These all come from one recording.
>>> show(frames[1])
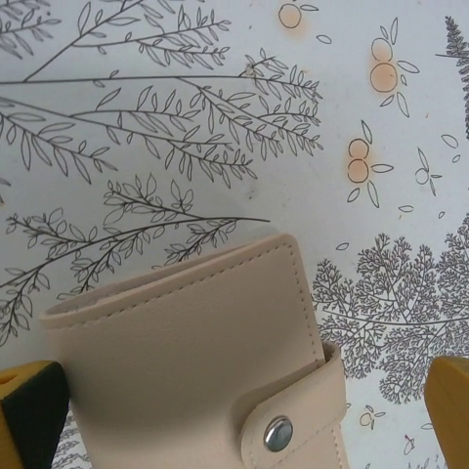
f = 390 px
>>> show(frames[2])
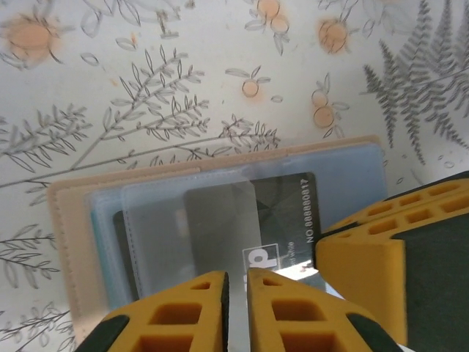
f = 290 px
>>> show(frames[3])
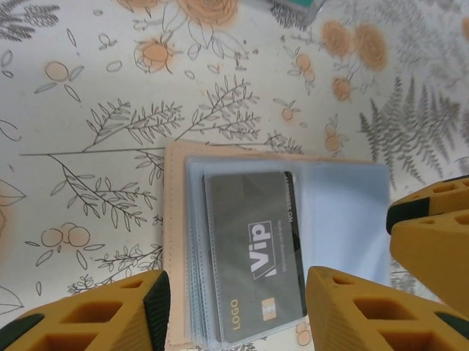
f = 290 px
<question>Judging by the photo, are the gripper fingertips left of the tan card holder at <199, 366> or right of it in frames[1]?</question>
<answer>right</answer>
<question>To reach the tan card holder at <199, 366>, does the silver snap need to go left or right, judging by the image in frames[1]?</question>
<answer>left</answer>
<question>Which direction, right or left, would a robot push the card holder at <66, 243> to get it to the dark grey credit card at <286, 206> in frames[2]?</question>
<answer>right</answer>
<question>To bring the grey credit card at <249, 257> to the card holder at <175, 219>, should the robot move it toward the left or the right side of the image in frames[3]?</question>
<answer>left</answer>
